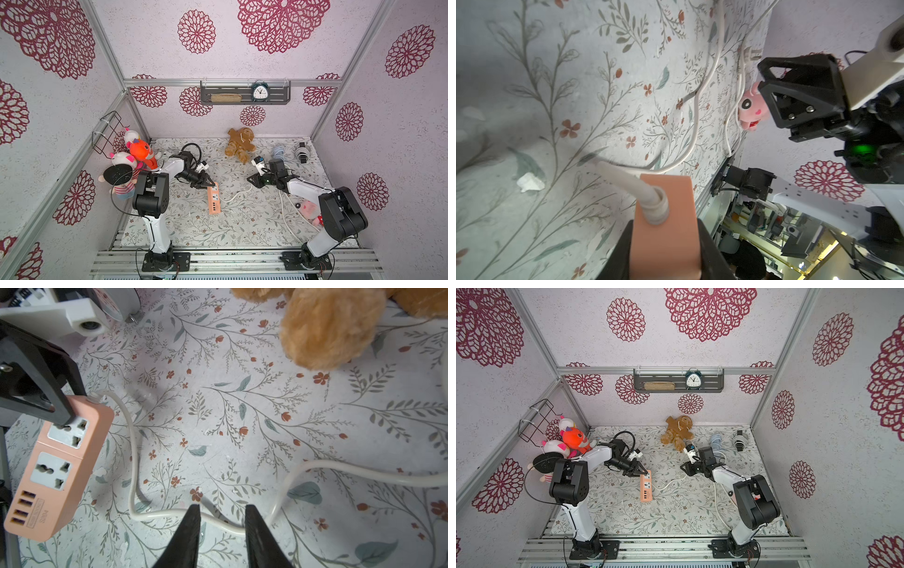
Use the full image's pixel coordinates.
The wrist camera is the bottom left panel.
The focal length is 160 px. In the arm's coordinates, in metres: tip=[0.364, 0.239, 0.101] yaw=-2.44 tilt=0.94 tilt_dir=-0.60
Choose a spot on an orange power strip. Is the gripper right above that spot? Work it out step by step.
Orange power strip: pixel (56, 467)
Spot straight below the gripper: (249, 509)
Offset right in the picture ≈ -0.192 m
Offset up in the picture ≈ 0.035 m
Picture right, in the arm's axes = (cos(yaw), sin(yaw)) = (cos(-2.44), sin(-2.44)) = (-0.764, -0.645)
Picture up, in the arm's axes = (-sin(yaw), cos(yaw)) = (0.645, -0.764)
Move = offset right × picture right + offset up × picture up = -0.192 × (-0.764, -0.645) + 0.035 × (0.645, -0.764) = (0.169, 0.097) m
New position = tip + move = (0.364, 0.239) + (0.169, 0.097) = (0.533, 0.336) m
Length of the move = √(0.169² + 0.097²) = 0.195 m
Lined up (within 0.02 m)? 0.195 ≥ 0.02, so no
